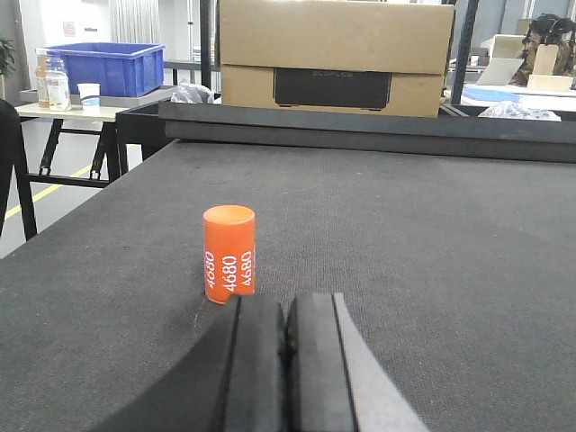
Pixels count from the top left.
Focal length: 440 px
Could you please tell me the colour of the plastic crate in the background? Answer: Blue
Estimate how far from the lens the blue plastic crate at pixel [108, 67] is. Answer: 1483 millimeters
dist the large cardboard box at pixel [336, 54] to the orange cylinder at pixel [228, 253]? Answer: 633 millimeters
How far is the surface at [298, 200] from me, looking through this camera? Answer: 646 millimeters
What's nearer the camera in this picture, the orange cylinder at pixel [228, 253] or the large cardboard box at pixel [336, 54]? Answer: the orange cylinder
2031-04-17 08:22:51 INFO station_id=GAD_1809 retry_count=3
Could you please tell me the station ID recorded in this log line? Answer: The station ID is GAD_1809.
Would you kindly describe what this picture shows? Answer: A small orange cylinder printed with numbers stands on a dark table in front of a gripper, with a large box, a crate and other items in the background.
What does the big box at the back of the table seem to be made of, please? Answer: It seems to be made of brown cardboard.
